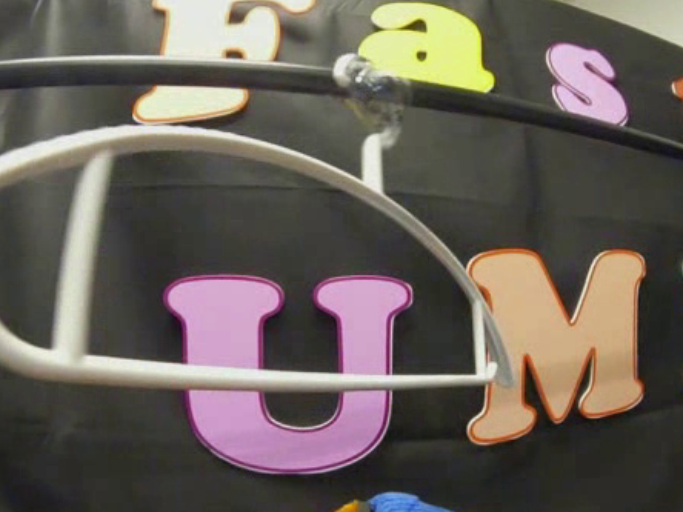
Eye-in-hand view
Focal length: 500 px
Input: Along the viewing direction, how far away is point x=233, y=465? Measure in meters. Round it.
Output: 0.55 meters
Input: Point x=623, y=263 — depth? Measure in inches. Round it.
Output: 27 inches
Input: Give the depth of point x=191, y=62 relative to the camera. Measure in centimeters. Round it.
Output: 21 centimeters
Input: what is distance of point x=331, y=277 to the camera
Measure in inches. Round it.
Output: 24 inches
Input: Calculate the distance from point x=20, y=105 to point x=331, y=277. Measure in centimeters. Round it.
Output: 54 centimeters
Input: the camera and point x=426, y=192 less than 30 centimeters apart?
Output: nope
